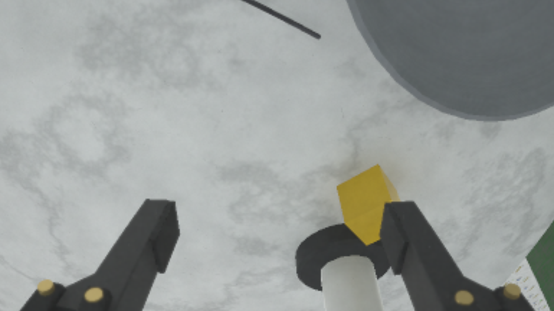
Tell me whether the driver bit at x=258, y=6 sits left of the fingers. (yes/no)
yes

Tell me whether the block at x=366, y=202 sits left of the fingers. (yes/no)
no

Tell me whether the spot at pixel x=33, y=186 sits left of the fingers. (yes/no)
yes

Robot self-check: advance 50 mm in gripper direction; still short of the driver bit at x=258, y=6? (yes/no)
yes

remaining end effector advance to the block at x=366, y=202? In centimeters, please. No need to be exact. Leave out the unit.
10

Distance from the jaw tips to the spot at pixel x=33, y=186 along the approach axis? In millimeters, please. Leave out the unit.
112

